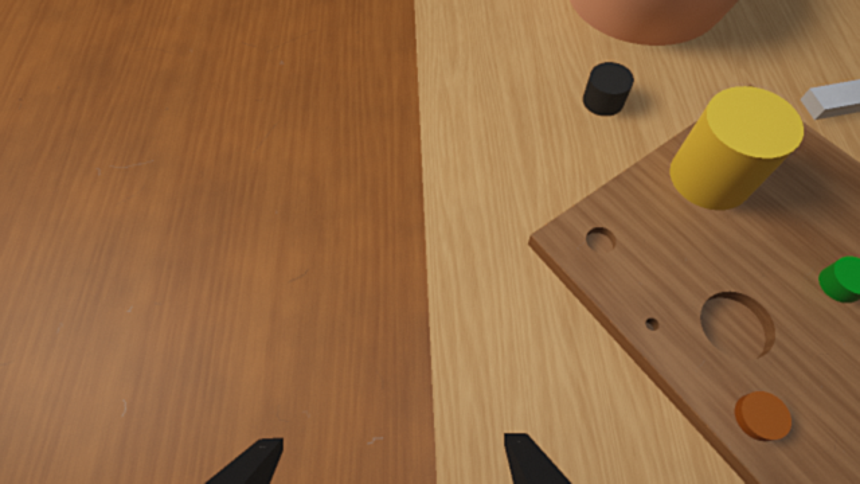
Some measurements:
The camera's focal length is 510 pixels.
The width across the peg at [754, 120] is 2 inches.
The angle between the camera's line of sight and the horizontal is 63 deg.
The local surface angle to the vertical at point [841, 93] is 90 deg.
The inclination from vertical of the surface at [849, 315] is 90 deg.
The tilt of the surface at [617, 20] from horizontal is 77 deg.
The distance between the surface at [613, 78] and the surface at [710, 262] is 5 inches.
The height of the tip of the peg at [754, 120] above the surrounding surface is 2 inches.
